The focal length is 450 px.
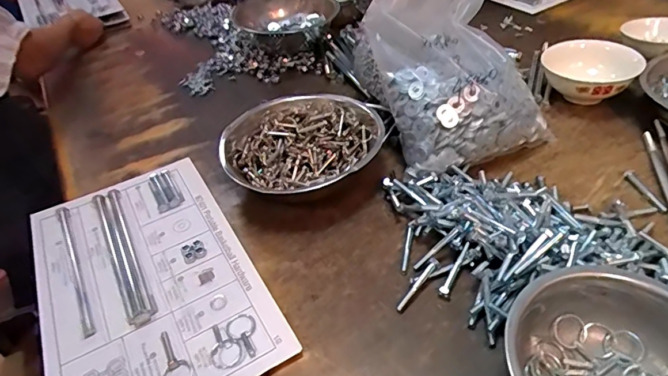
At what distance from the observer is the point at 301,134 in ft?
2.156

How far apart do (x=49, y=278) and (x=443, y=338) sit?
46.0 centimetres

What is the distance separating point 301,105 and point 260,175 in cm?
15.6

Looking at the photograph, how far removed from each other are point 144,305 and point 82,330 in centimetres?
6.5

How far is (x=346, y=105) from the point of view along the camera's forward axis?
2.301 ft

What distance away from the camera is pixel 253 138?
2.163 feet

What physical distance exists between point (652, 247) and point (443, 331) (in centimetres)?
25.4

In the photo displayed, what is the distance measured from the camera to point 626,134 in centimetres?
66.9

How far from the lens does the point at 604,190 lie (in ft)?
1.908

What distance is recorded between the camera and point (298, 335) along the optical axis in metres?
0.455

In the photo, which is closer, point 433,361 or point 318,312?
point 433,361

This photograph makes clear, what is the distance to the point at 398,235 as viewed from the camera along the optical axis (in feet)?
1.796

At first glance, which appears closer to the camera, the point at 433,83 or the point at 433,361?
the point at 433,361

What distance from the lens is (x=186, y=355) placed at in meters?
0.446

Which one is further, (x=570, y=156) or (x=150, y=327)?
(x=570, y=156)

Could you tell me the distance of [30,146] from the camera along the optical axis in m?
0.790

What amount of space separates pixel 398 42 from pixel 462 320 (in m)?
0.398

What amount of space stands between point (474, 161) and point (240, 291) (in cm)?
34.9

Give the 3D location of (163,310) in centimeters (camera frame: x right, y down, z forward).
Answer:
(-18.5, 13.3, 49.0)

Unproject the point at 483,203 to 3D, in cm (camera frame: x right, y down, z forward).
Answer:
(17.0, 1.7, 51.4)

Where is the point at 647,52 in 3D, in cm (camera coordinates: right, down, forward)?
(52.7, -22.8, 76.0)

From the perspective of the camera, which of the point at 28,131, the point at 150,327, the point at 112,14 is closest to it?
the point at 150,327

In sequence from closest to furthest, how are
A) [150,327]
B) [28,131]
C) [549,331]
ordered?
[549,331], [150,327], [28,131]
